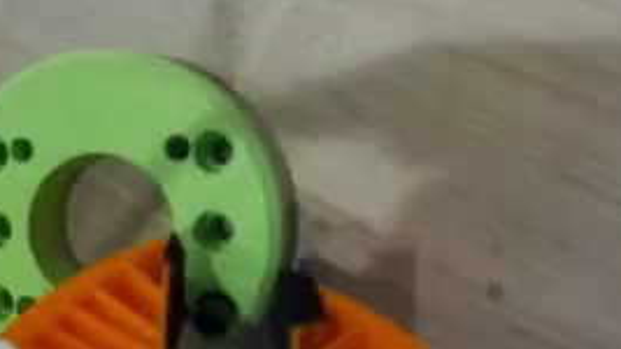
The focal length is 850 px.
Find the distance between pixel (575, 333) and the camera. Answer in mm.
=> 212 mm
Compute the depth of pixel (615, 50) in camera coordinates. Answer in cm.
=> 20.9 cm
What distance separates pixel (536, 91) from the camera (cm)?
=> 21.1 cm
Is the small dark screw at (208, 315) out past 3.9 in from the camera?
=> Yep
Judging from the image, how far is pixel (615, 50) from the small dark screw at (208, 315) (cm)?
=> 11.3 cm
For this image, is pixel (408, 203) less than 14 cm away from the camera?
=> Nope
